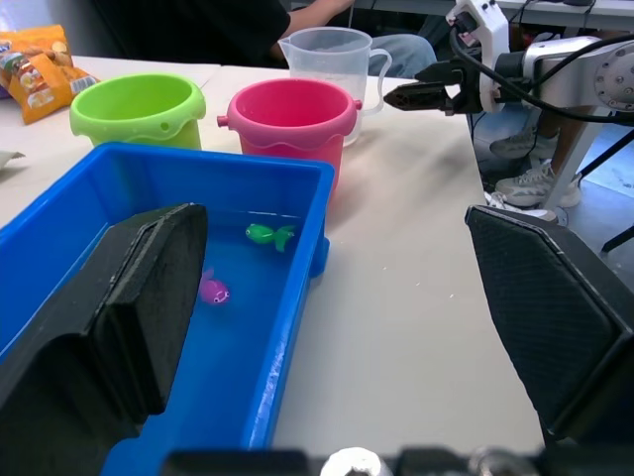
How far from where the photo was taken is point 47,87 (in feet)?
1.713

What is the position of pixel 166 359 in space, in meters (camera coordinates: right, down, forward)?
(-0.026, 0.022, 0.070)

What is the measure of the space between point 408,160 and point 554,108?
15.2 cm

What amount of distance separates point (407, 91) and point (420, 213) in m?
0.180

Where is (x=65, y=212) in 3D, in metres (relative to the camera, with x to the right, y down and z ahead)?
(-0.178, -0.018, 0.278)

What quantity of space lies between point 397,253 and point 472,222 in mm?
239

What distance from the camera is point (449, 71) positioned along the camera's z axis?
0.428 m

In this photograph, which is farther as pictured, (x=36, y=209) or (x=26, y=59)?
(x=26, y=59)

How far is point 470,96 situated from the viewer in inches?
16.91

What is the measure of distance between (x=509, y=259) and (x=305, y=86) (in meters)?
0.346

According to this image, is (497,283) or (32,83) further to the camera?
(32,83)

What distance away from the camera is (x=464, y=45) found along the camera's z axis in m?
0.413

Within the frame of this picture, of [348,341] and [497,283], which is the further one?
[348,341]

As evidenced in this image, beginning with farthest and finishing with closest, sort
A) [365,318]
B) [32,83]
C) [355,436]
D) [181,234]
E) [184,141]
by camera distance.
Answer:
[32,83]
[184,141]
[365,318]
[355,436]
[181,234]

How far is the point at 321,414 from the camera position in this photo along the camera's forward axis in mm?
228

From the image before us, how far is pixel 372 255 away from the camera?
13.09 inches

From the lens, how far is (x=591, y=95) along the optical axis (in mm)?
359

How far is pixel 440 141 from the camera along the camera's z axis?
482 millimetres

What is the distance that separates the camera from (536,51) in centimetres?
37.8

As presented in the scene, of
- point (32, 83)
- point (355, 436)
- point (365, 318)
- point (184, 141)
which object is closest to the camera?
point (355, 436)

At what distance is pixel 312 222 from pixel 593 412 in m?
0.199

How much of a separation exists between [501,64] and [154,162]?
352 millimetres

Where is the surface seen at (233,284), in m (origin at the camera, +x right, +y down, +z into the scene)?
(-0.060, 0.034, 0.293)
